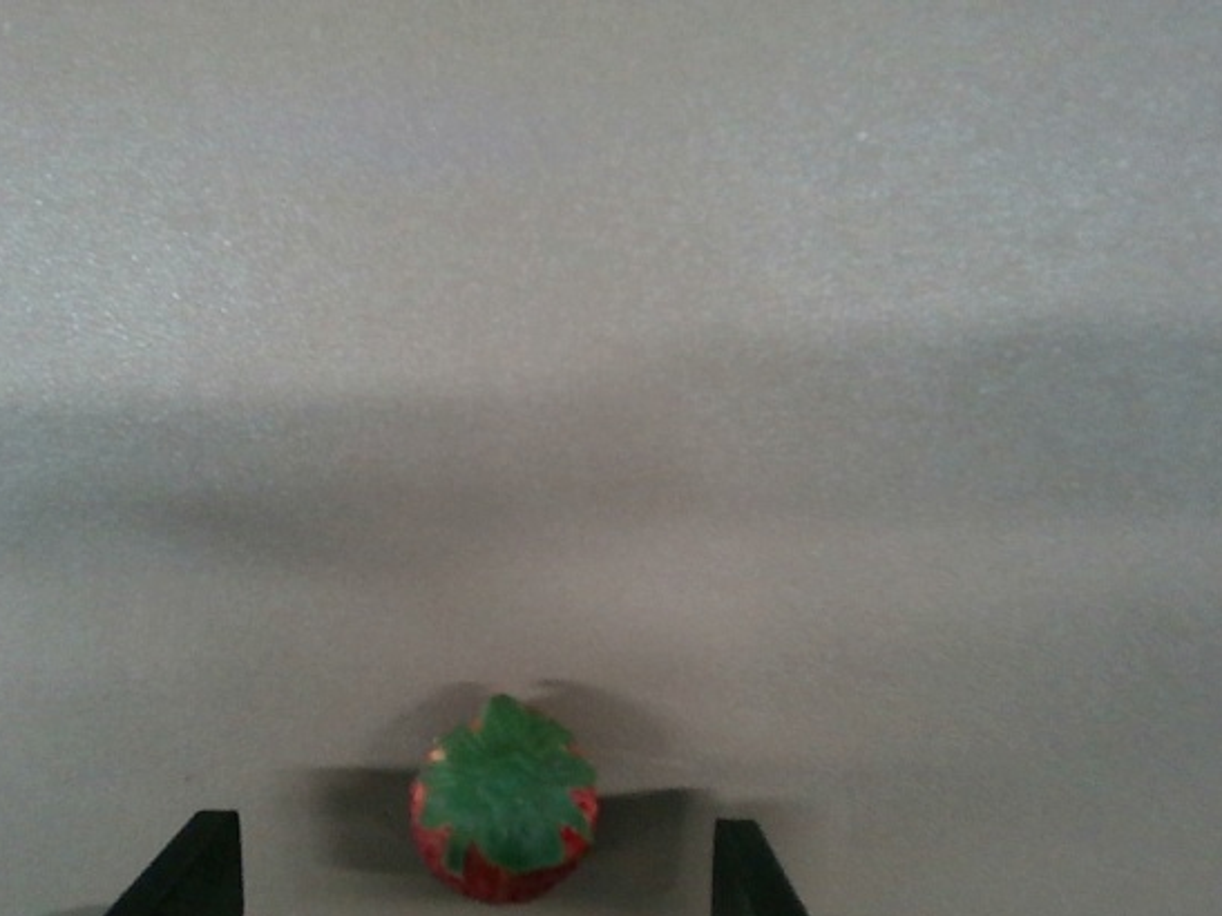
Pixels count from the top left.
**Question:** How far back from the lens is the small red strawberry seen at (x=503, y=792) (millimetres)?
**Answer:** roughly 134 mm

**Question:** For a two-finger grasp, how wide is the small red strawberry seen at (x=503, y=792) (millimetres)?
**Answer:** roughly 29 mm

